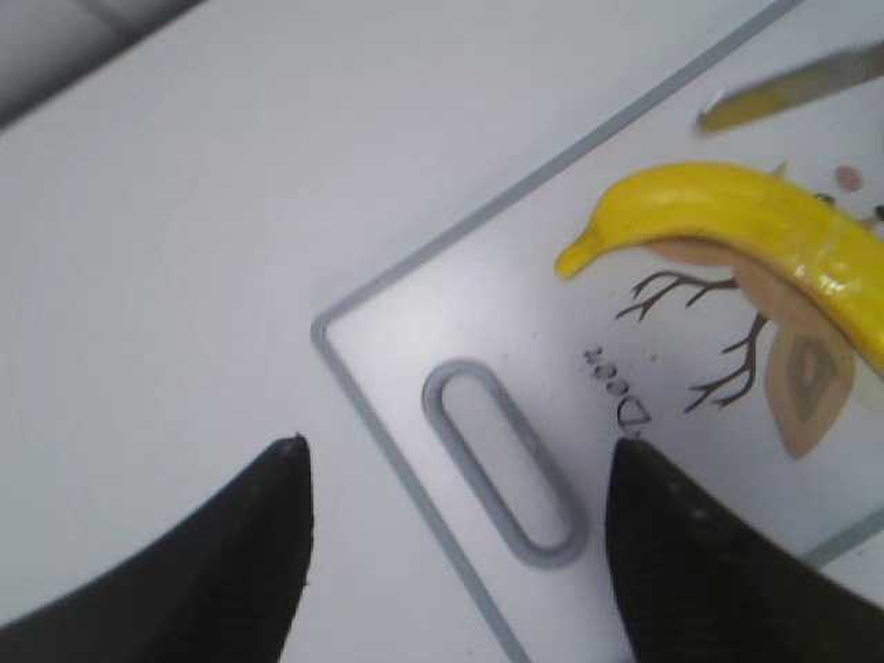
fingertip approach distance the banana - 7.3 inches
forward reach from the jaw tips to the blade at (846, 69) - 9.5 inches
wrist-cam TCP alignment to the banana - 5.1 inches right, 0.4 inches up
the blade at (846, 69) sideways correction - 7.3 inches right
